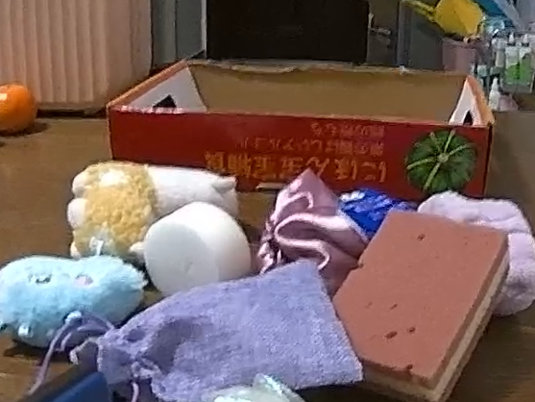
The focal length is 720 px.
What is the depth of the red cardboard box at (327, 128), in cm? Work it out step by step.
Real size: about 32.7 cm
Edges: (107, 115), (491, 139)
Size in the image = sqrt((491 - 107)^2 + (139 - 115)^2) = 385 px
Depth = focal length * real size / size in the image = 720 * 32.7 / 385 = 61.2 cm
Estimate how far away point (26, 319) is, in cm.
35.6
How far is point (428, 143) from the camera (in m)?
0.581
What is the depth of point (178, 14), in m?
4.459
